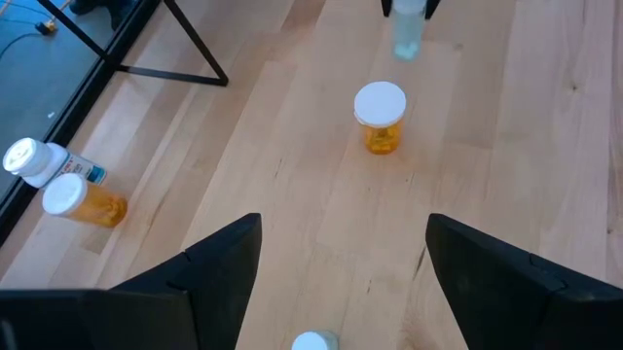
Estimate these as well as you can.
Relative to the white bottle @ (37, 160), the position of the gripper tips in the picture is lower.
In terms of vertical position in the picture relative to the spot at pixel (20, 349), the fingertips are further up.
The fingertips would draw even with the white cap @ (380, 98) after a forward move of 191 mm.
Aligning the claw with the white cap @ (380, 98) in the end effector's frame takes 48 mm right and 26 mm up.
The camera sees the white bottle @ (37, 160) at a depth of 327 mm.
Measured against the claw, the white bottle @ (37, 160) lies left.
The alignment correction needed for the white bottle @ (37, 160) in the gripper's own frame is 302 mm left and 40 mm down.
